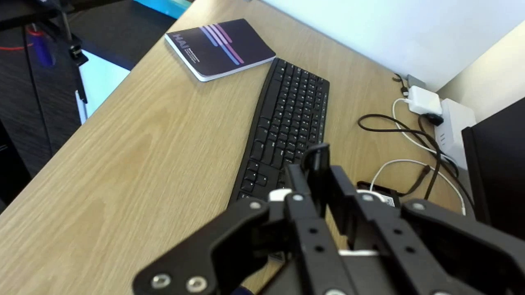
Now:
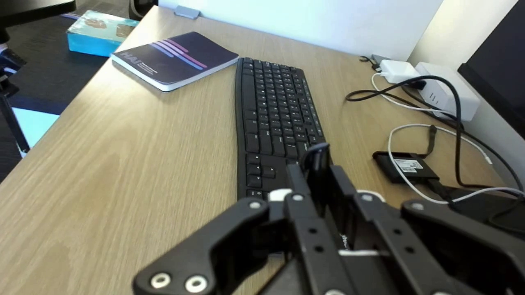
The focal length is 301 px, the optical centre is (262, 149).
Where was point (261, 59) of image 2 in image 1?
[295, 62]
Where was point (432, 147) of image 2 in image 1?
[415, 187]
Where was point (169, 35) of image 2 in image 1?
[219, 19]
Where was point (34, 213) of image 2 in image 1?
[86, 171]
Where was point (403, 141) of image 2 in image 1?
[392, 176]
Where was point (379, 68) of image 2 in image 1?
[406, 92]
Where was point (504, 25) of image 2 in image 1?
[513, 109]
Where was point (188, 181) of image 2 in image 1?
[198, 171]
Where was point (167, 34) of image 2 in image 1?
[218, 17]
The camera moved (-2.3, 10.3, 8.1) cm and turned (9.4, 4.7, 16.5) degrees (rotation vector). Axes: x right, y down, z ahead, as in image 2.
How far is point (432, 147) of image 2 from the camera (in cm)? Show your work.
Same point in image 1: (415, 187)
Lens distortion: small
With the camera's turn undone = (415, 187) rotated by (-9.4, -4.7, -16.5) degrees = (400, 194)
Parallax in y = 194 - 147 = 47 px
Pixels from centre = 194 - 149 = 45 px
Depth = (focal length * move down - pixels from centre * move ahead) / parallax = (301 * 10.3 - 45 * 8.1) / 47 = (3100.3 - 364.5) / 47 = 2735.8 / 47 = 58.2 cm
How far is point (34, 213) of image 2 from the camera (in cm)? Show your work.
Same point in image 1: (86, 171)
Lens distortion: small
With the camera's turn undone = (86, 171) rotated by (-9.4, -4.7, -16.5) degrees = (66, 282)
Parallax in y = 282 - 213 = 69 px
Pixels from centre = 282 - 149 = 133 px
Depth = (focal length * move down - pixels from centre * move ahead) / parallax = (301 * 10.3 - 133 * 8.1) / 69 = (3100.3 - 1077.3) / 69 = 2023 / 69 = 29.3 cm
